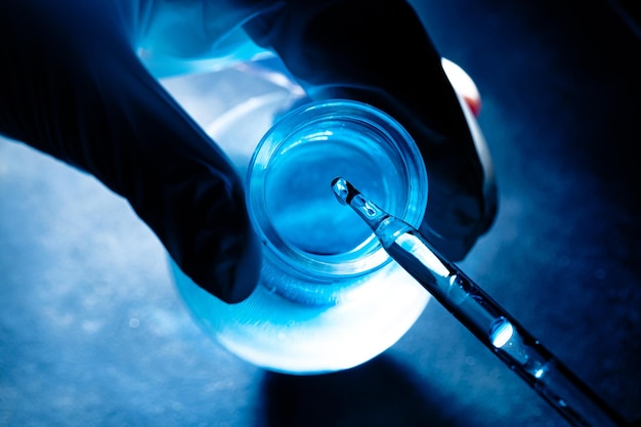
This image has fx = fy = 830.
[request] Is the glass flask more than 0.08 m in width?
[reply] No
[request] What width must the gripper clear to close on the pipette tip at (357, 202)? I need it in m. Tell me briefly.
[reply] For the pipette tip at (357, 202), the width is 0.003 m.
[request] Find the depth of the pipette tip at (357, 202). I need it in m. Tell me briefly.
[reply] The z-distance from the camera to the pipette tip at (357, 202) is 0.148 m.
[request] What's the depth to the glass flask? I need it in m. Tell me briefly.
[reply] Looking through the camera, the glass flask is about 0.163 m away.
